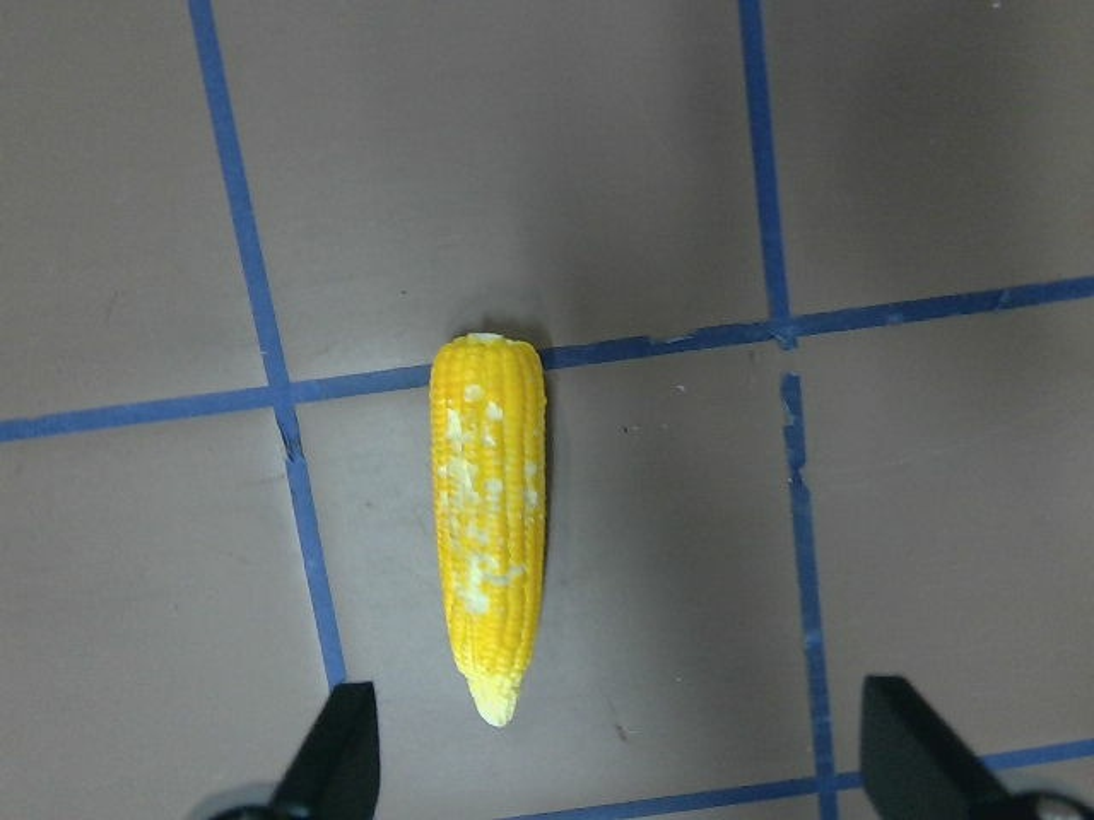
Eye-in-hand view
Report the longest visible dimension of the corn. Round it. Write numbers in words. eighteen centimetres
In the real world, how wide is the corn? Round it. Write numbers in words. five centimetres
